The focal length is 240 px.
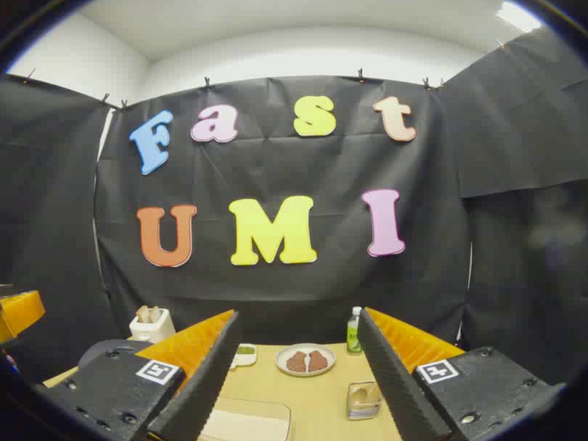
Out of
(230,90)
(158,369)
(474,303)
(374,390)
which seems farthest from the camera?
(230,90)

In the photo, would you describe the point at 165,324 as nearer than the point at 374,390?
No

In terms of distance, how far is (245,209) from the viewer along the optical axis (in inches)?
38.01

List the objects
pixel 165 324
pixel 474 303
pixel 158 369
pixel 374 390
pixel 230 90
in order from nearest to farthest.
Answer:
pixel 158 369
pixel 374 390
pixel 165 324
pixel 474 303
pixel 230 90

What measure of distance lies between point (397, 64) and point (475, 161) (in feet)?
3.21

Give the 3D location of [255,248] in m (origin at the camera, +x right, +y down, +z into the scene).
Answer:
(-0.162, 0.130, 0.955)

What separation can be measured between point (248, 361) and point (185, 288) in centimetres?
46.0

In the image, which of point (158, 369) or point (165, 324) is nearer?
point (158, 369)

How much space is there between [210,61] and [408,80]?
4.685 ft

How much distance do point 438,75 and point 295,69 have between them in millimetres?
1009

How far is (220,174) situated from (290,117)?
448 millimetres

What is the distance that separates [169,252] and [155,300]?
0.900 feet

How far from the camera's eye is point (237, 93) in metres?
1.00

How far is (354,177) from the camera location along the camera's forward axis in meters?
0.96

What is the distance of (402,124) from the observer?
0.98 meters

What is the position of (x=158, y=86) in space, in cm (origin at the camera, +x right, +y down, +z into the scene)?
(-106.8, -121.2, 131.0)

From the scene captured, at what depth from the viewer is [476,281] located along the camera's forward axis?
0.81 metres

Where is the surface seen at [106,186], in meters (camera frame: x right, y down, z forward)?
(-0.872, -0.183, 0.805)

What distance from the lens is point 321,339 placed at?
88.6 cm

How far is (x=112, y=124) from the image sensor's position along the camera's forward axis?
79.8cm

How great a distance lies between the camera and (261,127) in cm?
99.6

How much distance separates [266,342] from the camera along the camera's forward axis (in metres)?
0.88

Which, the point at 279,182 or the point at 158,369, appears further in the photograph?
the point at 279,182
